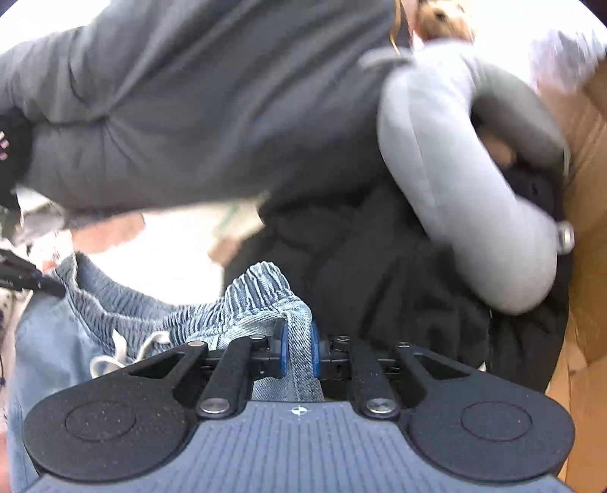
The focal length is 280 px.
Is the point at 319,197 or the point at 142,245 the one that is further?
the point at 142,245

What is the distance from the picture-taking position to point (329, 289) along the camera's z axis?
0.249m

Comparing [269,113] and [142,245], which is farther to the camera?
[142,245]

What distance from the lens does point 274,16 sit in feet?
0.771

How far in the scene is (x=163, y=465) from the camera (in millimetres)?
38

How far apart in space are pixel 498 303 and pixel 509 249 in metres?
0.056

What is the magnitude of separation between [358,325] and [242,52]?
1.064 ft

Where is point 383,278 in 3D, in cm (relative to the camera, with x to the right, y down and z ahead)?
(7.0, 1.6, 22.4)

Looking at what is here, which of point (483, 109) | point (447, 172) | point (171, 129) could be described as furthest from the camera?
point (171, 129)

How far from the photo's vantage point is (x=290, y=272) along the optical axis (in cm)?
28.3

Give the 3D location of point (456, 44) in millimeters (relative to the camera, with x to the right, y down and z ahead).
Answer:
(197, -266, 235)

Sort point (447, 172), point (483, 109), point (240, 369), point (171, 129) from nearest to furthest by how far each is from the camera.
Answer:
point (240, 369) → point (447, 172) → point (483, 109) → point (171, 129)

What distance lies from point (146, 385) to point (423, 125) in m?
0.239

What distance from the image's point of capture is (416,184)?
0.666 feet

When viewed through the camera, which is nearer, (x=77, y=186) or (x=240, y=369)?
(x=240, y=369)

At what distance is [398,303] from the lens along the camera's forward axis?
0.214 meters

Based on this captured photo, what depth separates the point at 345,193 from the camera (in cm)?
28.9

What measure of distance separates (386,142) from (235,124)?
0.201 m

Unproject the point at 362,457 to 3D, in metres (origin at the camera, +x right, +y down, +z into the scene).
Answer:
(0.013, 0.039, 0.044)

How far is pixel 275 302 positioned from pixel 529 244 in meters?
0.251

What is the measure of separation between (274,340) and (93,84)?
50.2cm

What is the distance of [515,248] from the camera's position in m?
0.203

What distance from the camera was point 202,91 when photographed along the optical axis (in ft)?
1.006
